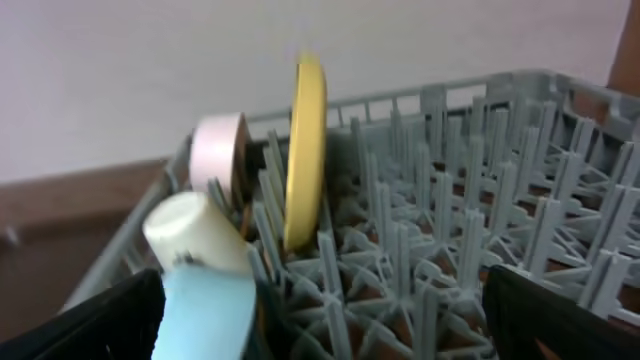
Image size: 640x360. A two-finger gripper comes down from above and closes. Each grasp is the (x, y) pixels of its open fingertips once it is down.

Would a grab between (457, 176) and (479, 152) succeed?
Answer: Yes

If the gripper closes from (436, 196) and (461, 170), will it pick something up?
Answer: No

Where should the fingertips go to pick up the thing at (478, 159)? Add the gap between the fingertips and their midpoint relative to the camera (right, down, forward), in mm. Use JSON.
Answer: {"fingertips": [[462, 168], [485, 161]], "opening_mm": 27, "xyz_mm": [160, -14, 329]}

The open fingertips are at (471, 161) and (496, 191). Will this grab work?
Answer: No

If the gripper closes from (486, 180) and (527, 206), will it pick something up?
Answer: Yes

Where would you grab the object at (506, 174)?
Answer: [[486, 202], [520, 185]]

